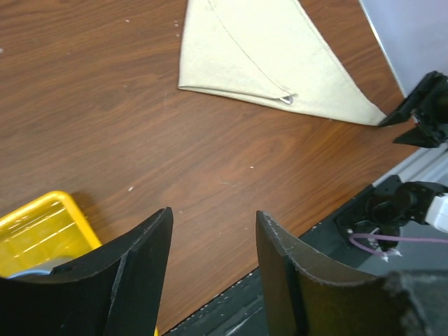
Along the tool axis, the yellow tray located at (49,229) sits beyond the tool tip by 12cm.
Lining my fingers up with the yellow tray located at (49,229) takes a sideways move of 25cm to the left.
